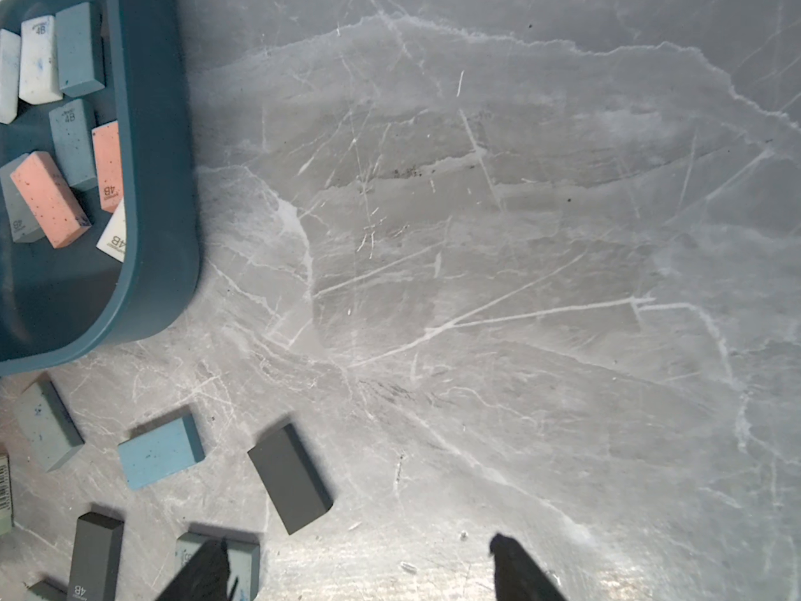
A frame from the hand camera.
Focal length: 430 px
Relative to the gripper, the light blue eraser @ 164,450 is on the left.
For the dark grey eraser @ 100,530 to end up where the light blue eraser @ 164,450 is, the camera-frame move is 39mm to the right, 44mm up and 8mm back.
